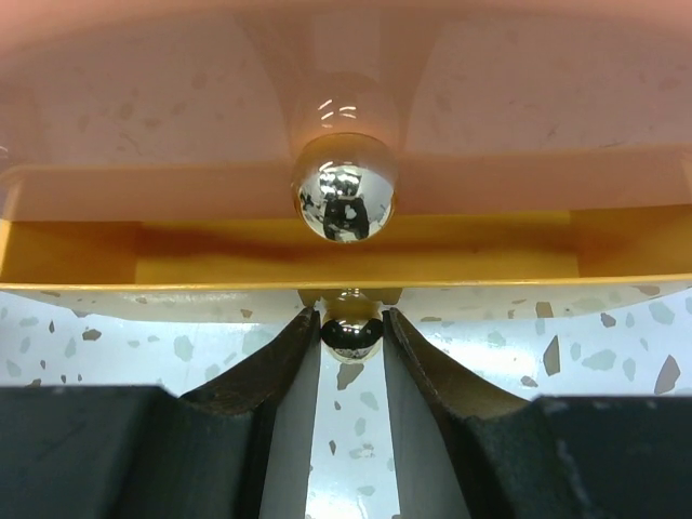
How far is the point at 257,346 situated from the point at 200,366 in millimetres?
42

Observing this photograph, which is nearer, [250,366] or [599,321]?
[250,366]

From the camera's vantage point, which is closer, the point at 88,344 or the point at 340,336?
the point at 340,336

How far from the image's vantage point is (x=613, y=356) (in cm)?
28.2

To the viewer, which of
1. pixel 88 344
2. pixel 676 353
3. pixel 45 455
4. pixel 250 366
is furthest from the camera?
pixel 88 344

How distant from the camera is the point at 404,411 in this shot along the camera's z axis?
0.294 feet

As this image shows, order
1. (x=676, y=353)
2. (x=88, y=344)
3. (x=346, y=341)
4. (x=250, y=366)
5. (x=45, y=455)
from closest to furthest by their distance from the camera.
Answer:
(x=45, y=455)
(x=250, y=366)
(x=346, y=341)
(x=676, y=353)
(x=88, y=344)

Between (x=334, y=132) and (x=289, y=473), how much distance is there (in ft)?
0.210

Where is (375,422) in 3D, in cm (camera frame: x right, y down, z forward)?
(1.4, 10.4, 28.3)

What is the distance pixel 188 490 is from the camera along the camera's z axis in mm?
42

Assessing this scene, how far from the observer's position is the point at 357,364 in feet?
0.951

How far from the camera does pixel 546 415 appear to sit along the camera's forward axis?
0.032 meters

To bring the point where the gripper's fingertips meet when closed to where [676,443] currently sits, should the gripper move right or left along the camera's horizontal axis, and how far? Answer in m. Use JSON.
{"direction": "right", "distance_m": 0.025}

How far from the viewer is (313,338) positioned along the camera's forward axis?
0.119 meters

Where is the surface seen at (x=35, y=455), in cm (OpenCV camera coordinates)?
(-2.3, 1.4, 3.1)

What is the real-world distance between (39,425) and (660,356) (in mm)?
340

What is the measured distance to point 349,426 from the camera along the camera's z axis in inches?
11.14

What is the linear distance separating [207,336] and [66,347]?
0.342ft

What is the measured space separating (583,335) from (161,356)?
0.956 ft

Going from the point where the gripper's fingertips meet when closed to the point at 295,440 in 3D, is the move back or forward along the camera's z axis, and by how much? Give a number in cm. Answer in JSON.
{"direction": "back", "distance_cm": 6.1}

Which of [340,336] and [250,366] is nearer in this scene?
[250,366]

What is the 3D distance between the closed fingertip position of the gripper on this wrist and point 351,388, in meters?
0.153

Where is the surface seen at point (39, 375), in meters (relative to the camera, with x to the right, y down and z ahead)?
(-0.226, 0.078, 0.301)

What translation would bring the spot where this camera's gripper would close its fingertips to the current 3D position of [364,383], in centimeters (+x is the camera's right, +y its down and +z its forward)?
(0.8, 6.1, 13.8)

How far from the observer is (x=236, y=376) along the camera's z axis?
0.281ft

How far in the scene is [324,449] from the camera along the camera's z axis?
0.281m

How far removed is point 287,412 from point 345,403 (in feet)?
0.718
